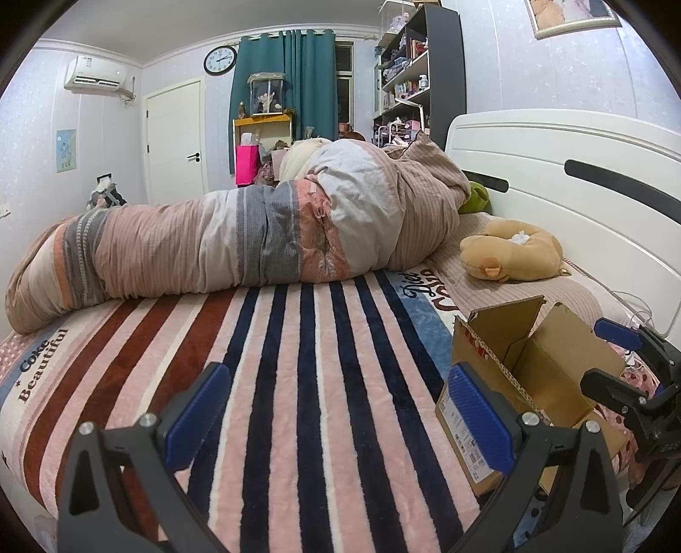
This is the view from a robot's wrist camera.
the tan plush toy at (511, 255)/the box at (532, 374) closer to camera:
The box
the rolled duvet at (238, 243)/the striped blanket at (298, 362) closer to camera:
The striped blanket
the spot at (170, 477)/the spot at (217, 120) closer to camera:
The spot at (170, 477)
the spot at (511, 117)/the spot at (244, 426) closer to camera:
The spot at (244, 426)
